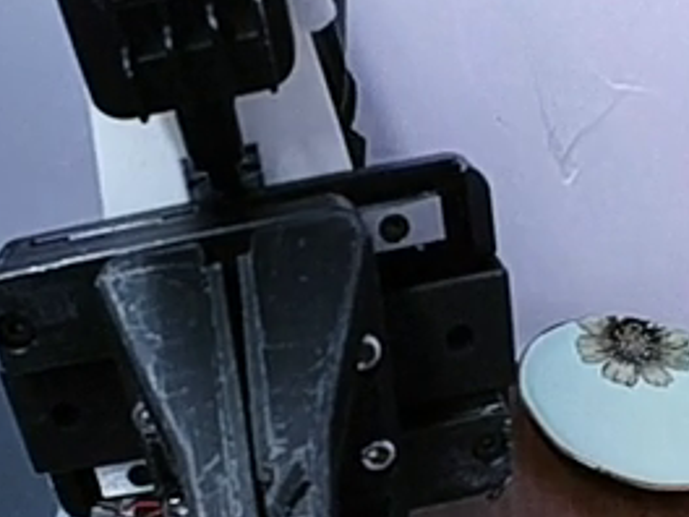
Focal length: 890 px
From where the camera sits, does the surface at (484, 426) lie nearer than the surface at (32, 118)?
Yes.
Is the camera closer to the surface at (578, 494) than to the surface at (533, 79)?
Yes.
From where the camera stands, is the surface at (664, 445) or the surface at (144, 108) closer?
The surface at (144, 108).
is the surface at (484, 50) further away than 100 centimetres from cam
No.
The surface at (144, 108) is how far from the surface at (484, 50)? Round it. Spell it out.
Fifty-four centimetres.
